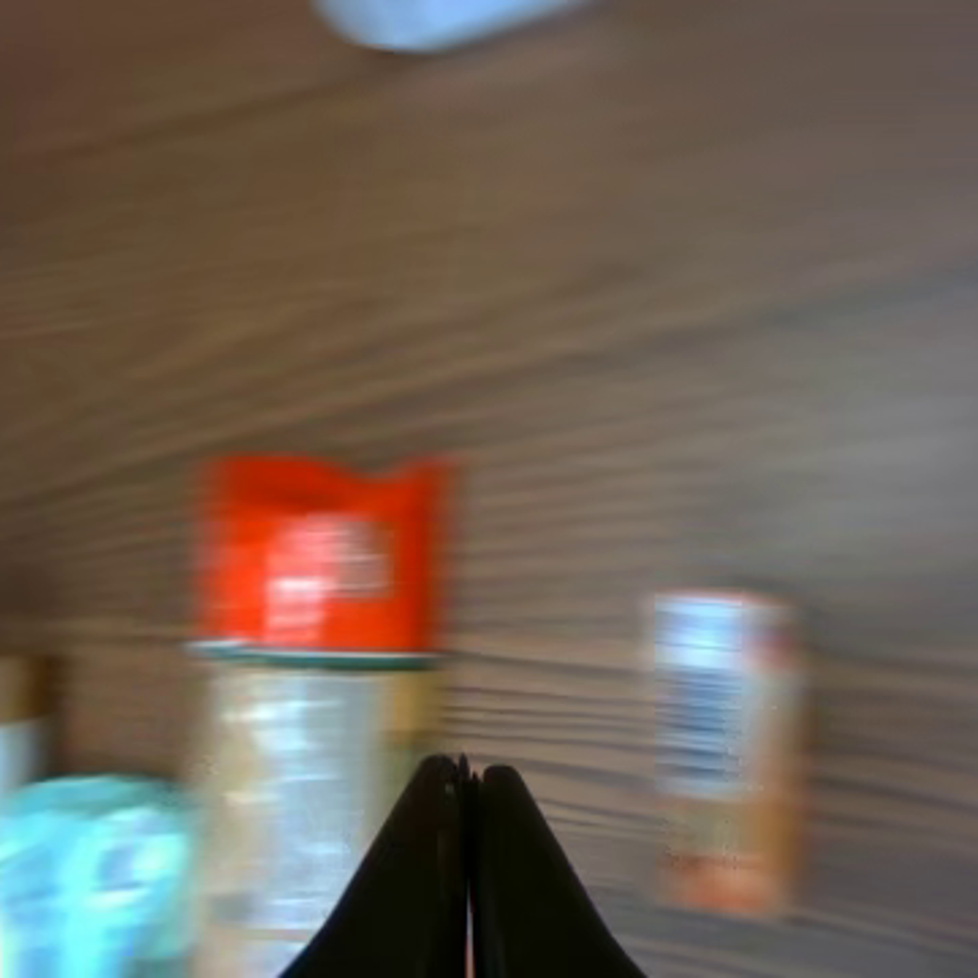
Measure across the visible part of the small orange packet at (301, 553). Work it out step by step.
Actual size ≈ 7.3 cm
Opposite edges: (207, 549), (435, 559)
Size in pixels = √((435 − 207)² + (559 − 549)²) = 228 px
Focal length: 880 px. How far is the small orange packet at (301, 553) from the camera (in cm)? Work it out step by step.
Depth = focal length × actual size / size in pixels = 880 × 7.3 / 228 = 28.2 cm
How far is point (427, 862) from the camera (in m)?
0.069
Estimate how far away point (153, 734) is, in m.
0.326
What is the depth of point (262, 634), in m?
0.266
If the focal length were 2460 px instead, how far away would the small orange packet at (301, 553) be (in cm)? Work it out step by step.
Depth = focal length × actual size / size in pixels = 2460 × 7.3 / 228 = 78.8 cm
